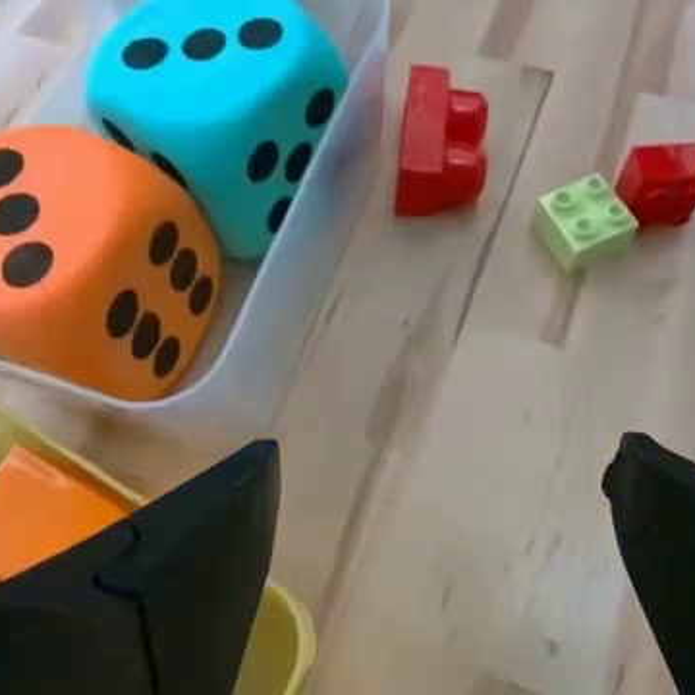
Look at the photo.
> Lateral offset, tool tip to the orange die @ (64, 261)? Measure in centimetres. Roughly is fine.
left by 11
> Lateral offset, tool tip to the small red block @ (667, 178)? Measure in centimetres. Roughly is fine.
right by 11
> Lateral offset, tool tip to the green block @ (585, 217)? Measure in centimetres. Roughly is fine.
right by 7
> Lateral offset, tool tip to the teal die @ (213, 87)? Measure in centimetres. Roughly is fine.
left by 7
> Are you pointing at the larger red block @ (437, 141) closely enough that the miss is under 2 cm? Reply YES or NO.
NO.
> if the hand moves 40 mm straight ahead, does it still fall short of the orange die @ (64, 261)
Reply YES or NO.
YES.
